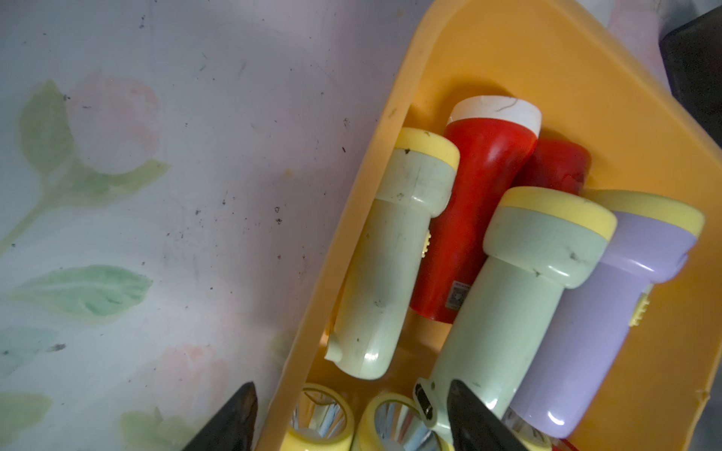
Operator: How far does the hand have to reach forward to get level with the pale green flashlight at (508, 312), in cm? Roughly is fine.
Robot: 3 centimeters along the approach axis.
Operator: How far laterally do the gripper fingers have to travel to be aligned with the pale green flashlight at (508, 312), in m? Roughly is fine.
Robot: For the pale green flashlight at (508, 312): 0.07 meters to the right.
